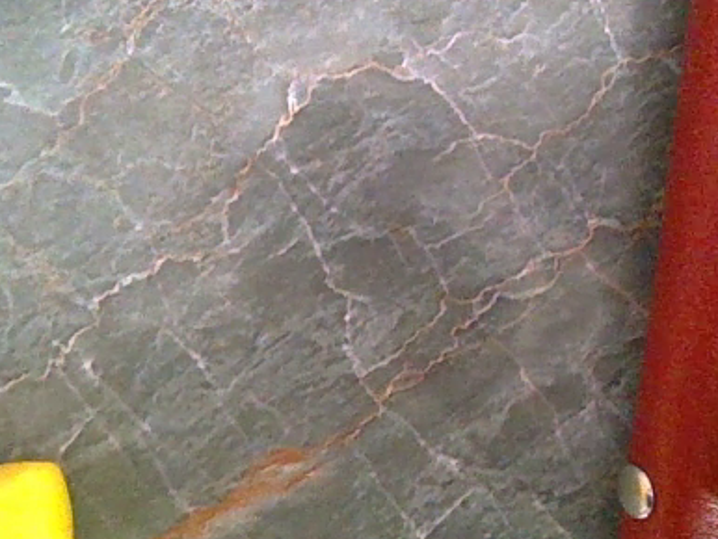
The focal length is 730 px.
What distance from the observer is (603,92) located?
97mm

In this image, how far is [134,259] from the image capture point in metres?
0.098

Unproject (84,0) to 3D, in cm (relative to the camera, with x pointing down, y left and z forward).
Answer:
(-3.4, 3.5, 9.3)

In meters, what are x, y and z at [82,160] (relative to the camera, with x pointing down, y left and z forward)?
(-0.014, 0.035, 0.096)

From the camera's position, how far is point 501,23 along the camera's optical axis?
0.095 meters

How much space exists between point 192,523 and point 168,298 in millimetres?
30

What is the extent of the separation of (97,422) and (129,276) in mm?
20

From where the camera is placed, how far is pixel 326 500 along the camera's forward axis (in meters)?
0.103

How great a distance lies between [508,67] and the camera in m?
0.096

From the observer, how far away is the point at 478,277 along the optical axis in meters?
0.099

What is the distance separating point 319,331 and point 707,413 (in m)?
0.051

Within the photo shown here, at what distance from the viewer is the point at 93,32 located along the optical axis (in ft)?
0.308

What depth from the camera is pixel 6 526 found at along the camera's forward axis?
88 millimetres

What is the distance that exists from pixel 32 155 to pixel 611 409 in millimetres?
85

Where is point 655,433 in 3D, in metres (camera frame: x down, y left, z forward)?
(0.021, -0.038, 0.093)

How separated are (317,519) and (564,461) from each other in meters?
0.035

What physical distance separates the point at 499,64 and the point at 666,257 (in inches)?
1.33

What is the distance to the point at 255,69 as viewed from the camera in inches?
3.74
